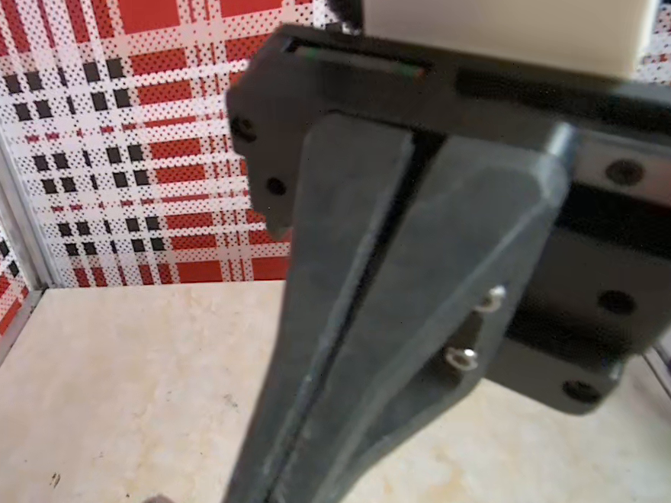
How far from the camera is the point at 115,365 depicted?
1.836ft

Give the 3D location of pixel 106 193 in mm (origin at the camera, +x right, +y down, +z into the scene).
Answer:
(-321, -78, 679)

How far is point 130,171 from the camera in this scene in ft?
2.183

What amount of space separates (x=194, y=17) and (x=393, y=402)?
56.4 cm

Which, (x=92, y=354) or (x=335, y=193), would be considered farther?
(x=92, y=354)

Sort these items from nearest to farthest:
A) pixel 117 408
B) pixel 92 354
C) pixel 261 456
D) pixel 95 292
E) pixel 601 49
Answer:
pixel 261 456, pixel 601 49, pixel 117 408, pixel 92 354, pixel 95 292

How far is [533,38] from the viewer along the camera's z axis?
0.113 m

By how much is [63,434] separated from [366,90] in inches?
20.05

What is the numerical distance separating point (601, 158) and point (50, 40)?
2.088 ft

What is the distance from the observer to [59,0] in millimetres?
553

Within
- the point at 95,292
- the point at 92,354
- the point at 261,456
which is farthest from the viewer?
the point at 95,292

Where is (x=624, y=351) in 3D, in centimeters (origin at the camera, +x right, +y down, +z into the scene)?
(6.1, 2.2, 13.6)

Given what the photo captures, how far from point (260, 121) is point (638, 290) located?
8.5 cm

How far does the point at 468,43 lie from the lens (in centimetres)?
12.0

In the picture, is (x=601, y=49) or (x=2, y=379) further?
(x=2, y=379)

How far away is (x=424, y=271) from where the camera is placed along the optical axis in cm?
9.6

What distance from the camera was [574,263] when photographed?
126 mm

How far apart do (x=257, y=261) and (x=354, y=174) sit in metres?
0.659

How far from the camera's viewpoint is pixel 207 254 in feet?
2.438

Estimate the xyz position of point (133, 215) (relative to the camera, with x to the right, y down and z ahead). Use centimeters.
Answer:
(-28.8, -5.1, 70.0)

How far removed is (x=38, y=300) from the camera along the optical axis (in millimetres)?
688

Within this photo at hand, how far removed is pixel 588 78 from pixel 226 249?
0.656m

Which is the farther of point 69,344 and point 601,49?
point 69,344
